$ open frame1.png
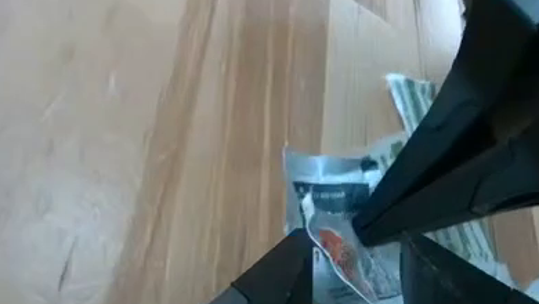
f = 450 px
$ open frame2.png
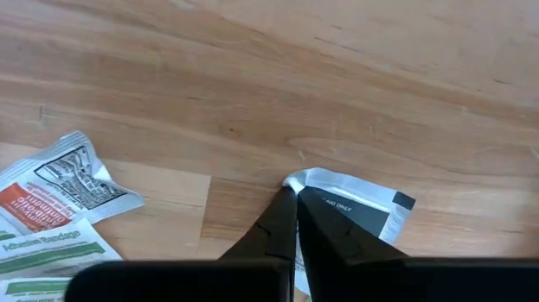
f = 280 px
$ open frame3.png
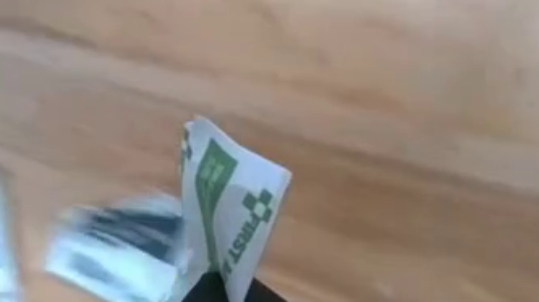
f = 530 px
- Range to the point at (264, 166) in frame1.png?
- 13.0 cm
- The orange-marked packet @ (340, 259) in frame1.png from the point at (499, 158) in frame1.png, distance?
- 5.1 cm
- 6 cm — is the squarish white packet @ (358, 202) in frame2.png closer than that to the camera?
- no
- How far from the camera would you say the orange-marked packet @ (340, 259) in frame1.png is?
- 12.6 cm
